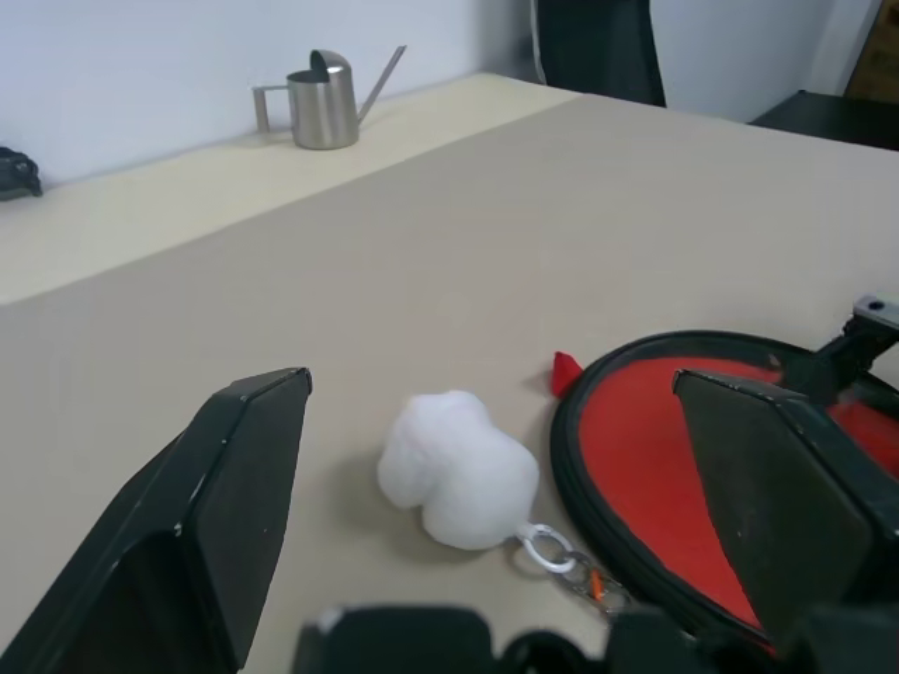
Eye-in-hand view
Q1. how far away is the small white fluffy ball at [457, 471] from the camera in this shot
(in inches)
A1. 8.3 in

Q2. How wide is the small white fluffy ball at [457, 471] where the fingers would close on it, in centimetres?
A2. 4.4 cm

